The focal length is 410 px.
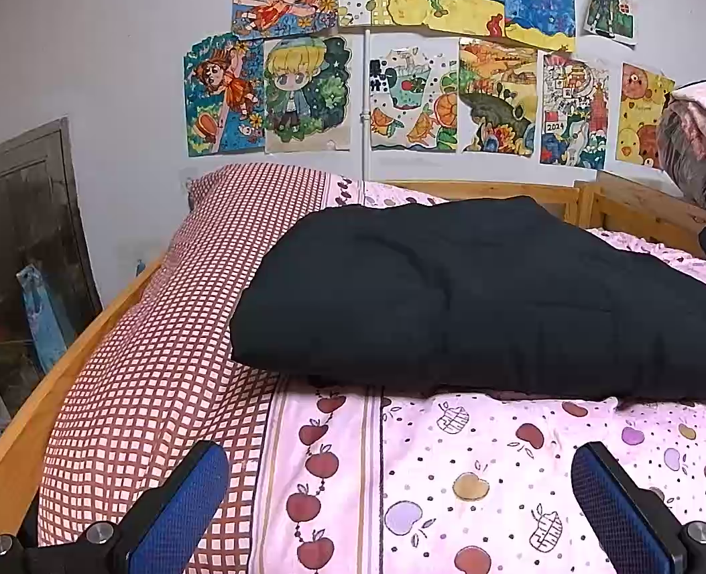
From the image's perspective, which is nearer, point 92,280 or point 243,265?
point 243,265

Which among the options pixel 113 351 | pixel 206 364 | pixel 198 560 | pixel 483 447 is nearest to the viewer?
pixel 198 560

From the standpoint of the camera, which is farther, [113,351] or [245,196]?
[245,196]

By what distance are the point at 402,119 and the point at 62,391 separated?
1.095 meters

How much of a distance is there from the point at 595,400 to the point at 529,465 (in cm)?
9.4

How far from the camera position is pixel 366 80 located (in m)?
1.088

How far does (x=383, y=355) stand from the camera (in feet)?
0.737

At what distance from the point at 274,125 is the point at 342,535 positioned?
115.3 centimetres

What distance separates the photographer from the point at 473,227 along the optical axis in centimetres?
31.0

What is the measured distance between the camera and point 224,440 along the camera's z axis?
0.221m

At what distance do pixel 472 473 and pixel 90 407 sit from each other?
27.9 centimetres

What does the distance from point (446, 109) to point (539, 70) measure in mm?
337

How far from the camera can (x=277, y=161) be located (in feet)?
3.843

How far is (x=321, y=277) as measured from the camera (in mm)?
242

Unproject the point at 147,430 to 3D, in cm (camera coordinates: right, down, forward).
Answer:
(-13.8, 9.0, 23.7)

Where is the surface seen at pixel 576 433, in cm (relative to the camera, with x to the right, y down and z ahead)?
(13.3, 8.7, 21.0)

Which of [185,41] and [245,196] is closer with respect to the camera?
[245,196]

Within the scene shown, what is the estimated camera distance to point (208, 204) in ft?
1.974

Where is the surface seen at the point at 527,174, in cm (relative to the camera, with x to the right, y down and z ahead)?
(54.6, -37.2, 119.9)

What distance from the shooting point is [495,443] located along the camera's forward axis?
8.10 inches

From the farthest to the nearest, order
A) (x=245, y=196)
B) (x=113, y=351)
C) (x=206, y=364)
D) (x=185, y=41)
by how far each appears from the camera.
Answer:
(x=185, y=41)
(x=245, y=196)
(x=113, y=351)
(x=206, y=364)

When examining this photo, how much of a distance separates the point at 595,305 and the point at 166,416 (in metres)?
0.295

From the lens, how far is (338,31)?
1.025 metres
